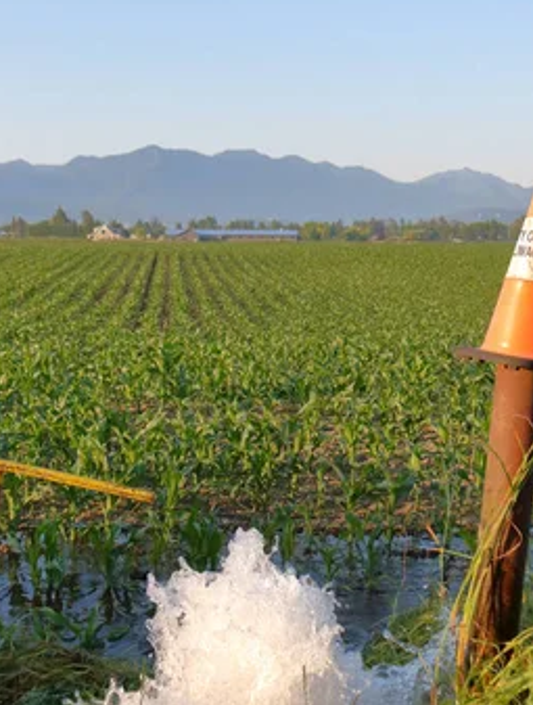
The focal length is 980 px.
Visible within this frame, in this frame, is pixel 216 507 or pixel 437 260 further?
pixel 437 260

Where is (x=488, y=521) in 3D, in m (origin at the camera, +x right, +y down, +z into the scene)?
(0.79, 0.60, 3.55)

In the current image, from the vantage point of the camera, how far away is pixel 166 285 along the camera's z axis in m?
40.0

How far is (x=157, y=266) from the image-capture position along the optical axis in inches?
2099

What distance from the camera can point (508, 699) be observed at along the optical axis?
3.32 metres

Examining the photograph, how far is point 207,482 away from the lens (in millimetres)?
8684

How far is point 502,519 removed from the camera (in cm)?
347

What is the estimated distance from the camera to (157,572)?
712 centimetres

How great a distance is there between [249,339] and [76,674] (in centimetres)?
1574

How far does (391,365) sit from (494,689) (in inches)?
488

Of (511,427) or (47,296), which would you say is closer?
(511,427)

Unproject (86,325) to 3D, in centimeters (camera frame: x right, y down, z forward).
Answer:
(-439, -66, 2366)

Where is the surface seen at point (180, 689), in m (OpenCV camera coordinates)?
(-0.33, 1.29, 3.82)

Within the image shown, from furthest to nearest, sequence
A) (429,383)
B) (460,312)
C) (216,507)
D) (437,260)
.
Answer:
1. (437,260)
2. (460,312)
3. (429,383)
4. (216,507)

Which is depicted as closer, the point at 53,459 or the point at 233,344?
the point at 53,459

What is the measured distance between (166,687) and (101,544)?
291cm

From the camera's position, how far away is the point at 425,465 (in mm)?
10431

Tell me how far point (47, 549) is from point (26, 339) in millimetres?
13541

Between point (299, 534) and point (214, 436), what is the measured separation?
74.3 inches

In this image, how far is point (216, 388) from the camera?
13.1m

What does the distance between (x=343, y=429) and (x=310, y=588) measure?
5.62m

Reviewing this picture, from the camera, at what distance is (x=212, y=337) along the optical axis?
68.2 feet

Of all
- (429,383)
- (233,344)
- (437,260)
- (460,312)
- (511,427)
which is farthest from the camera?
(437,260)
